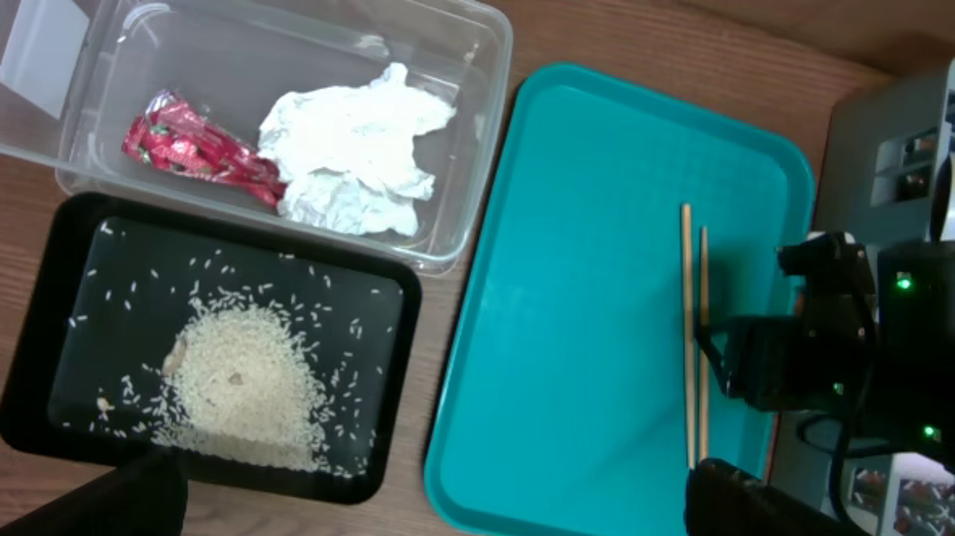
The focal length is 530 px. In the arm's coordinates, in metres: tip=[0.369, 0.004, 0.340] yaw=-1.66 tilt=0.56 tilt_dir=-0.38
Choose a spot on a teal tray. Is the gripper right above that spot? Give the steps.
Teal tray: at (557, 472)
Spot straight below the gripper: (360, 366)
Gap right in the image ≈ 0.172 m
Gap up in the image ≈ -0.091 m
Image right, in the arm's axes = (cos(yaw), sin(yaw)) = (cos(-1.66), sin(-1.66)) = (-0.089, -0.996)
Image up, in the arm's axes = (-sin(yaw), cos(yaw)) = (0.996, -0.089)
Move = gap right × image right + gap up × image up = 0.172 × (-0.089, -0.996) + (-0.091) × (0.996, -0.089) = (-0.106, -0.163) m
Target = tip + move = (0.369, 0.004) + (-0.106, -0.163) = (0.263, -0.159) m
Distance to move = √((-0.106)² + (-0.163)²) = 0.194 m
Lined up (within 0.02 m)? 0.194 ≥ 0.02, so no
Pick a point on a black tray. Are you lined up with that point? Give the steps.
Black tray: at (75, 357)
Spot straight below the gripper: (360, 366)
Gap right in the image ≈ -0.217 m
Gap up in the image ≈ 0.006 m
Image right, in the arm's axes = (cos(yaw), sin(yaw)) = (cos(-1.66), sin(-1.66)) = (-0.089, -0.996)
Image up, in the arm's axes = (-sin(yaw), cos(yaw)) = (0.996, -0.089)
Move = gap right × image right + gap up × image up = -0.217 × (-0.089, -0.996) + 0.006 × (0.996, -0.089) = (0.025, 0.216) m
Target = tip + move = (0.369, 0.004) + (0.025, 0.216) = (0.394, 0.220) m
Distance to move = √(0.025² + 0.216²) = 0.217 m
Lined up (within 0.02 m)? 0.217 ≥ 0.02, so no
